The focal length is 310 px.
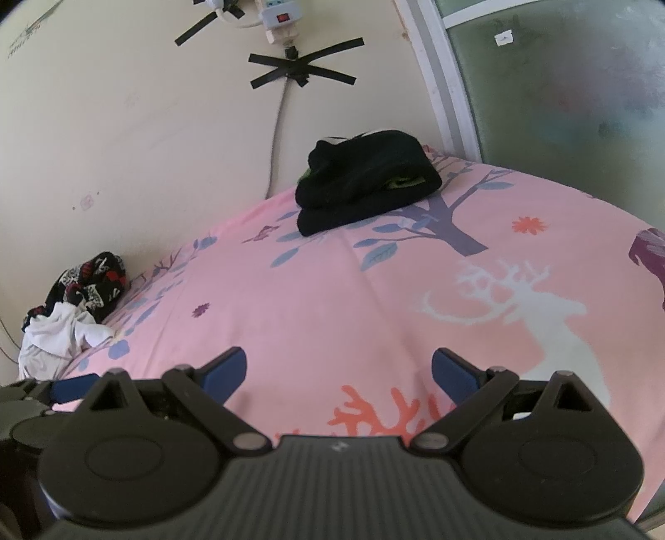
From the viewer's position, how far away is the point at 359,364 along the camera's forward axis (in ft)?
0.619

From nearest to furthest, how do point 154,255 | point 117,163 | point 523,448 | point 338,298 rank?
point 523,448, point 338,298, point 117,163, point 154,255

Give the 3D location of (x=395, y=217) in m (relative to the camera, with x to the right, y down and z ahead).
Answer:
(0.060, -0.068, 0.341)

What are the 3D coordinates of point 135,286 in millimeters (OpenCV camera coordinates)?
(-439, 19, 550)

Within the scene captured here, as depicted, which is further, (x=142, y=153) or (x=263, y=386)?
(x=142, y=153)

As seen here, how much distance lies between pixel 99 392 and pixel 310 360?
0.154 meters

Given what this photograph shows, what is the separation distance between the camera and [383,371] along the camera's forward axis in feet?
0.581

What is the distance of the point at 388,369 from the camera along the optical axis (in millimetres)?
177

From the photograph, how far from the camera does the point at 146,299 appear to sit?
44.4 centimetres

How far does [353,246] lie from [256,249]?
174 mm

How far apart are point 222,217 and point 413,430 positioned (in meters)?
0.545

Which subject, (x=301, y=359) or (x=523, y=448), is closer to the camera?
(x=523, y=448)

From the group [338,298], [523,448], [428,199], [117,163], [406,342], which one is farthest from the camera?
[117,163]

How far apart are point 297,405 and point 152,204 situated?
21.06 inches

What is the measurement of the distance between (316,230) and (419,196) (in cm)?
13.4

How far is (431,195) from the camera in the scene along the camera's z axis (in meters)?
0.360

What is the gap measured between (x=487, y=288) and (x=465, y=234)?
7.7 centimetres

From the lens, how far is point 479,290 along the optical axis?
7.88 inches

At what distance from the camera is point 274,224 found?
1.676 feet

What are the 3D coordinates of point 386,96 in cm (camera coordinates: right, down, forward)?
(8.9, -36.3, 54.0)

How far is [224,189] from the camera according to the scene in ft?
1.792

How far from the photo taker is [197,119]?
0.473 meters
